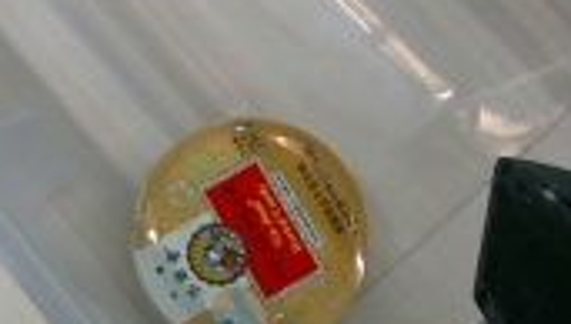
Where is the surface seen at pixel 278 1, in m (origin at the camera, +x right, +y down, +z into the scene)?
(-0.003, -0.056, 0.256)

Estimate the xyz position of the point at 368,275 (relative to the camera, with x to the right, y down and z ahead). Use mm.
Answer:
(26, 37, 247)

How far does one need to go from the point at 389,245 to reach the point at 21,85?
13.4 cm

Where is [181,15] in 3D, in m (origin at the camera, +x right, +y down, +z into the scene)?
(-0.036, -0.051, 0.250)

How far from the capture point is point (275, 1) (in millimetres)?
256

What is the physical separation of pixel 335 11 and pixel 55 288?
0.134 metres

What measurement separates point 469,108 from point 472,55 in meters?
0.019

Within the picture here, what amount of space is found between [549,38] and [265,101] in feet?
0.327

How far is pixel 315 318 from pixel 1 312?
0.101 metres

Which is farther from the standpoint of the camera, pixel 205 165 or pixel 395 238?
pixel 395 238

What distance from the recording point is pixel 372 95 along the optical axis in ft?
0.840

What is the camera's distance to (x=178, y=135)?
0.798ft

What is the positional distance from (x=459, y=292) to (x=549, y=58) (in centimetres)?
8.6

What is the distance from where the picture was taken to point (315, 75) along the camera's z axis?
0.833 ft

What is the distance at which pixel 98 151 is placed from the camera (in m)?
0.238

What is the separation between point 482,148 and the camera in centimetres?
25.9

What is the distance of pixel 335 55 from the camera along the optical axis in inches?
10.08

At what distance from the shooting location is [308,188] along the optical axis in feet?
0.715

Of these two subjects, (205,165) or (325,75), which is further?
(325,75)

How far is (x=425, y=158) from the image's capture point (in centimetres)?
25.6
